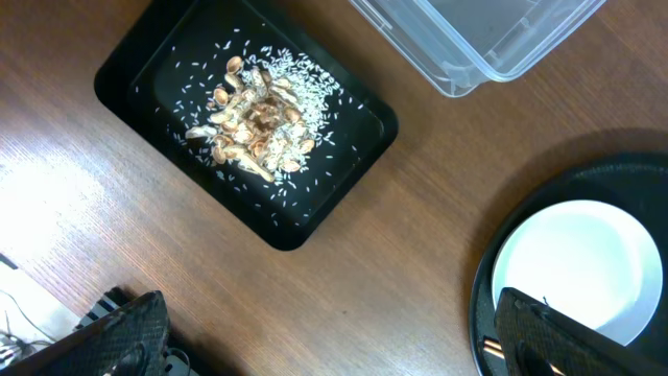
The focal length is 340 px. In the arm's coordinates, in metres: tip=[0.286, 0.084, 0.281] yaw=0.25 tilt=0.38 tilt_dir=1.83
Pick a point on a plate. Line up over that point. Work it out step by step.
Plate: at (578, 259)
Where the gripper would land: (334, 200)
Offset right in the picture ≈ 0.280 m
Offset up in the picture ≈ -0.066 m
Picture right, in the arm's axes = (cos(yaw), sin(yaw)) = (cos(0.25), sin(0.25)) = (0.969, 0.247)
Picture up, in the arm's axes = (-sin(yaw), cos(yaw)) = (-0.247, 0.969)
Move = offset right × picture right + offset up × picture up = 0.280 × (0.969, 0.247) + (-0.066) × (-0.247, 0.969) = (0.288, 0.005) m
Goal = tip + move = (0.286, 0.084) + (0.288, 0.005) = (0.574, 0.089) m
Length of the move = √(0.288² + 0.005²) = 0.288 m
Already lined up (within 0.02 m)? 0.288 ≥ 0.02, so no
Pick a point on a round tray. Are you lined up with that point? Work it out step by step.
Round tray: at (622, 181)
Where the gripper would land: (334, 200)
Offset right in the picture ≈ 0.323 m
Offset up in the picture ≈ 0.024 m
Picture right, in the arm's axes = (cos(yaw), sin(yaw)) = (cos(0.25), sin(0.25)) = (0.969, 0.247)
Picture up, in the arm's axes = (-sin(yaw), cos(yaw)) = (-0.247, 0.969)
Move = offset right × picture right + offset up × picture up = 0.323 × (0.969, 0.247) + 0.024 × (-0.247, 0.969) = (0.307, 0.103) m
Goal = tip + move = (0.286, 0.084) + (0.307, 0.103) = (0.593, 0.187) m
Length of the move = √(0.307² + 0.103²) = 0.324 m
Lined up (within 0.02 m)? 0.324 ≥ 0.02, so no
